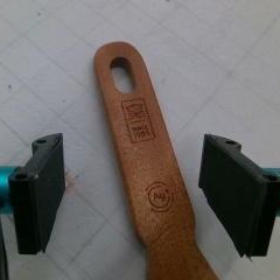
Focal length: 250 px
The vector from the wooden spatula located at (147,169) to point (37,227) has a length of 51 millimetres.
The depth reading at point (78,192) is 105 millimetres.
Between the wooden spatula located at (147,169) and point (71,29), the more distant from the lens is point (71,29).
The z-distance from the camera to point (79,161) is 110 millimetres.
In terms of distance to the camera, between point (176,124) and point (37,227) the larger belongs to point (176,124).
